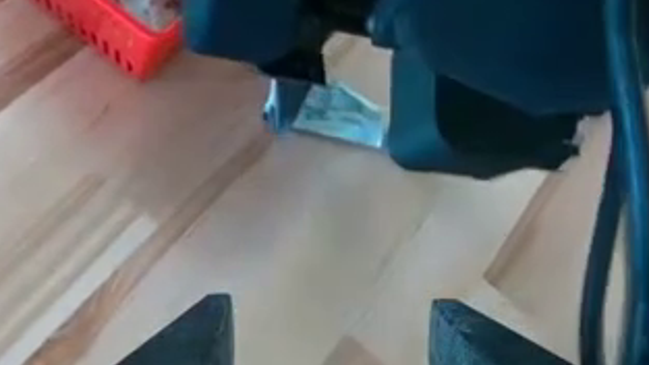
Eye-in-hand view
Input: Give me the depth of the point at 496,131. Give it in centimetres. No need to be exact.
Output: Around 22 centimetres
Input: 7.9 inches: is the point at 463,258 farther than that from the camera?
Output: Yes
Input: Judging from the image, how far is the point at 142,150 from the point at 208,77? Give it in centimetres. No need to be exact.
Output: Around 5 centimetres
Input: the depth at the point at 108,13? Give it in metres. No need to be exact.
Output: Around 0.28 metres
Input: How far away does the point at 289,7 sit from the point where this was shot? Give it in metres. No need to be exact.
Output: Around 0.24 metres
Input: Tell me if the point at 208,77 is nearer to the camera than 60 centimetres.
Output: Yes
